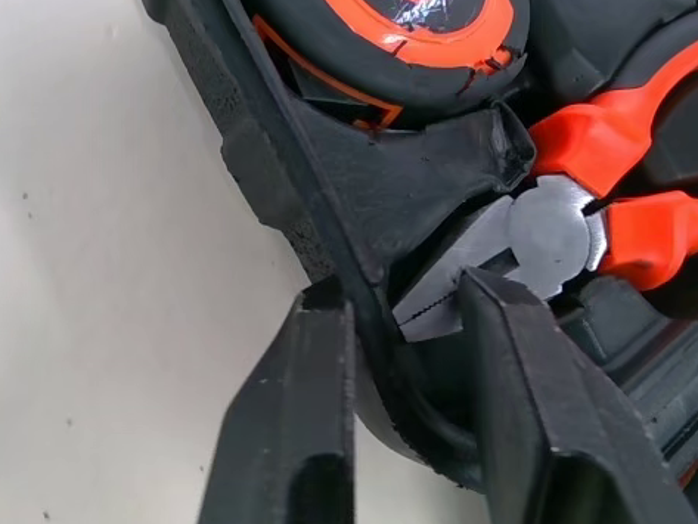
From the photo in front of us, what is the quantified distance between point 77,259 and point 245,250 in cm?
3.1

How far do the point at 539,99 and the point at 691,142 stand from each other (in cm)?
4.0

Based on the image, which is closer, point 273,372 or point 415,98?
point 273,372

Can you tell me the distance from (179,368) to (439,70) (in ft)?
0.238

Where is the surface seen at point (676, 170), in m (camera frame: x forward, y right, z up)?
(0.131, 0.075, 0.021)

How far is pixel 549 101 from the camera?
0.409 feet

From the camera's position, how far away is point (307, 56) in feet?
0.313

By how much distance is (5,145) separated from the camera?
0.352 feet

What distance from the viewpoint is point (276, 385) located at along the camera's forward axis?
0.070 metres

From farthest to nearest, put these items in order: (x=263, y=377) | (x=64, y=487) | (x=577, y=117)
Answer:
(x=577, y=117) > (x=64, y=487) > (x=263, y=377)

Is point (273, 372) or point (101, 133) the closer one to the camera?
point (273, 372)

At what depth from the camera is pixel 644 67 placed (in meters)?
0.124

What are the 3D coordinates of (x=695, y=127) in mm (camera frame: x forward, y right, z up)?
(134, 81, 31)

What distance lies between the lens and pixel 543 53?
126mm

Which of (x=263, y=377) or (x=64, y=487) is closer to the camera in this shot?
(x=263, y=377)

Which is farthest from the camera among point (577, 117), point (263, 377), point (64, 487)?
point (577, 117)

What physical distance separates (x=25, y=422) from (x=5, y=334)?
0.016m

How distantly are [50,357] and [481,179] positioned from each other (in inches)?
3.31

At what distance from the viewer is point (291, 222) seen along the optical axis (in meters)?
0.098

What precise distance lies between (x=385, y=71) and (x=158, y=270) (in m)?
0.056

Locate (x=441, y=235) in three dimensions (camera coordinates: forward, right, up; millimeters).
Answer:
(108, 17, 5)

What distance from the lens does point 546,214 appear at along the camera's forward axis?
111 millimetres

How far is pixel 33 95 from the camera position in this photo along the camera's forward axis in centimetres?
11.1
